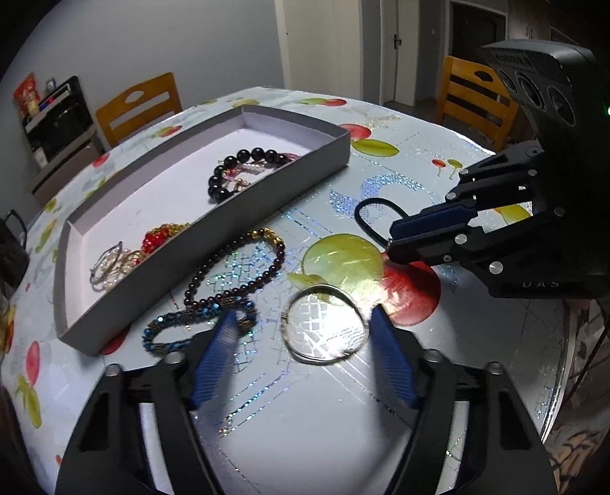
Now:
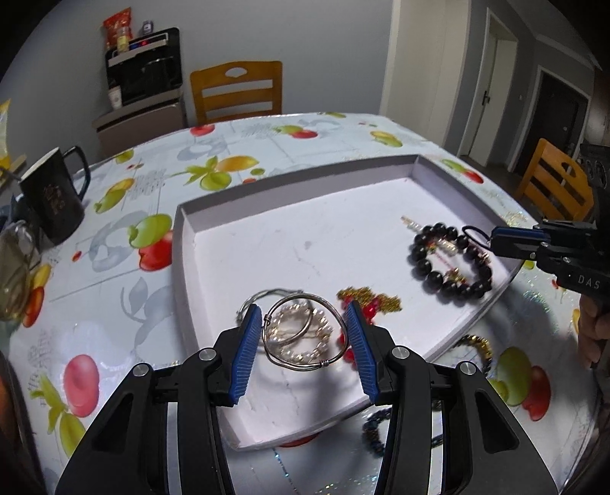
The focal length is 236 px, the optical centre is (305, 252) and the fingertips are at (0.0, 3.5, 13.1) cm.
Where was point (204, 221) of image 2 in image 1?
[86, 224]
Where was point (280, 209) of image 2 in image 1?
[135, 193]
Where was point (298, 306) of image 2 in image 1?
[114, 252]
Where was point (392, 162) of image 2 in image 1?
[219, 120]
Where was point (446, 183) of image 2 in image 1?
[272, 117]
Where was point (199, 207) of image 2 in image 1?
[79, 215]
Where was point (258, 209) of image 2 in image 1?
[117, 201]
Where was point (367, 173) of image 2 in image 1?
[196, 138]
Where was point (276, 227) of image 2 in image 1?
[137, 208]
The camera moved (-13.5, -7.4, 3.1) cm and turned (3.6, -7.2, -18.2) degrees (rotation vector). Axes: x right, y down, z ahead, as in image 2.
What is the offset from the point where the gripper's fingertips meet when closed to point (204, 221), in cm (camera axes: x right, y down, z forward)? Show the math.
Same point in image 1: (86, 224)
Lens distortion: too large to triangulate
Estimated depth ~ 20.0 cm
Right of the camera ~ -9.2 cm
Down from the camera ~ -2.8 cm
From the fingertips = (right, down, depth) - fingertips = (-9.2, -2.8, 20.0) - (0.0, 3.5, 13.1) = (-9.2, -6.3, 6.9) cm
If I closed now, would that point be between the fingertips? no
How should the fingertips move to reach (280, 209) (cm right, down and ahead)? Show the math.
Same point in image 1: (135, 193)
Lens distortion: too large to triangulate
Estimated depth ~ 22.9 cm
Right of the camera = (x - centre x) * depth / focal length = (280 - 305) * 22.9 / 236 = -2.4 cm
Down from the camera = (y - centre y) * depth / focal length = (209 - 252) * 22.9 / 236 = -4.2 cm
From the fingertips = (right, down, depth) - fingertips = (-2.4, -4.2, 22.9) - (0.0, 3.5, 13.1) = (-2.4, -7.7, 9.8) cm
If I closed now, would that point be between the fingertips? no
